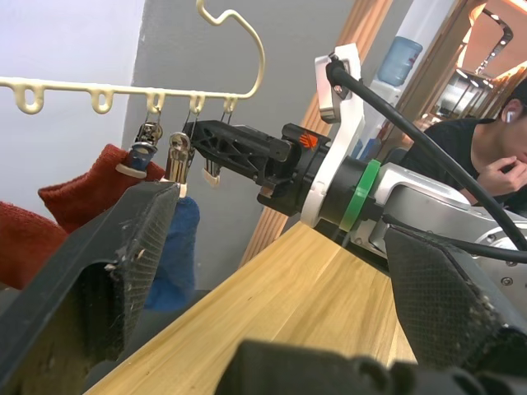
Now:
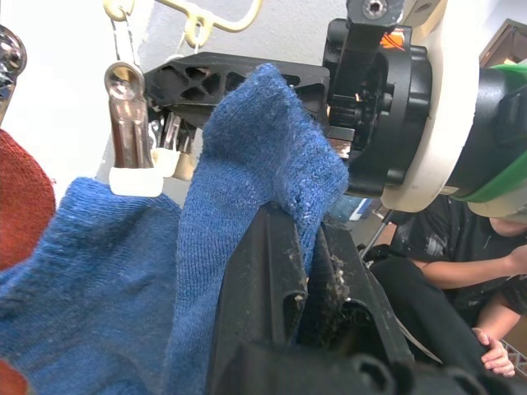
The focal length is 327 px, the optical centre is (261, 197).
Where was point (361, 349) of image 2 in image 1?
on the gripper
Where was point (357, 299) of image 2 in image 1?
on the gripper
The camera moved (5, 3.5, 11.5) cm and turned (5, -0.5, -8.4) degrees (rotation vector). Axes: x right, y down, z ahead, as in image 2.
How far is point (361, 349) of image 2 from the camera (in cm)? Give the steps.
Match in image 1: it moves with the camera, so can't triangulate
Estimated depth ≈ 6.0 cm
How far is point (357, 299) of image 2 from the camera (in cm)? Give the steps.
Match in image 1: it moves with the camera, so can't triangulate
Estimated depth ≈ 6.1 cm
